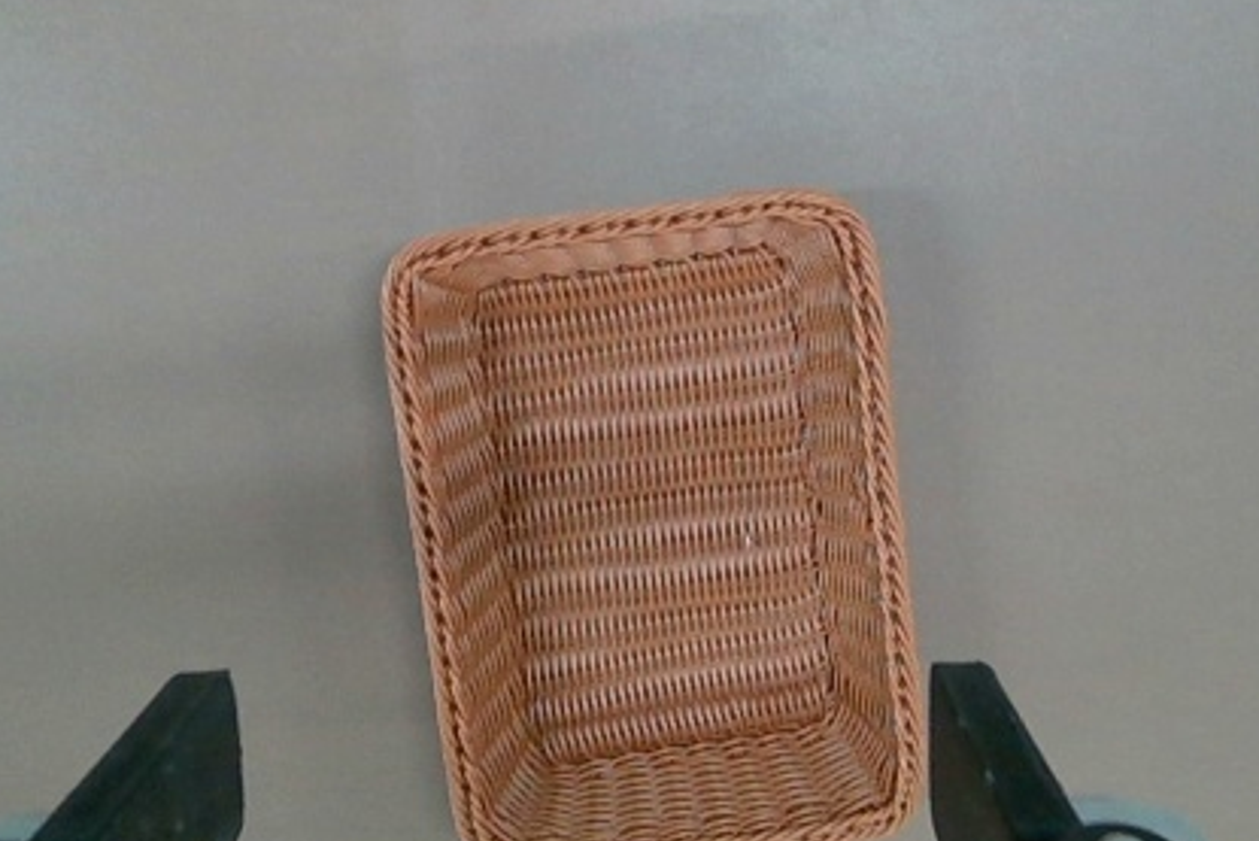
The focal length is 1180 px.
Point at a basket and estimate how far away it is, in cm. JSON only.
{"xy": [644, 393], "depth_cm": 64.2}
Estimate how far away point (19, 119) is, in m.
0.633
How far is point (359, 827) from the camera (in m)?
0.666
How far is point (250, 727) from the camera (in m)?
0.661
